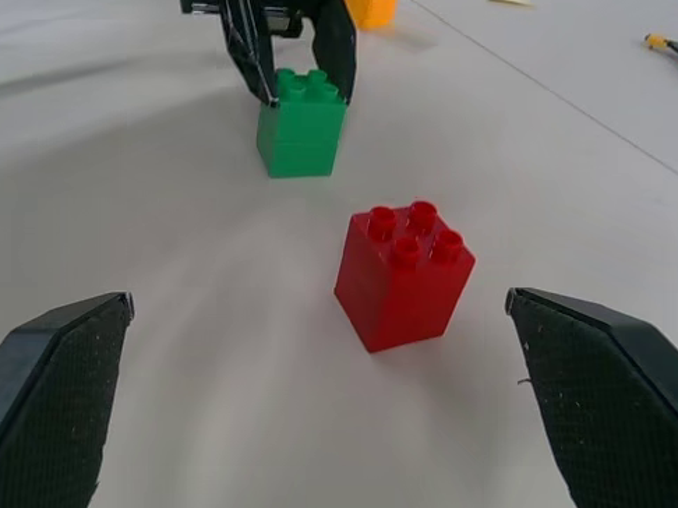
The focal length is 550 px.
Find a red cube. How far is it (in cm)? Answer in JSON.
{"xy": [403, 272], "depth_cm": 17.7}
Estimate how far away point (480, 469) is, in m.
0.162
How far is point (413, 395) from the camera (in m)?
0.182
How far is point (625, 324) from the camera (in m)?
0.076
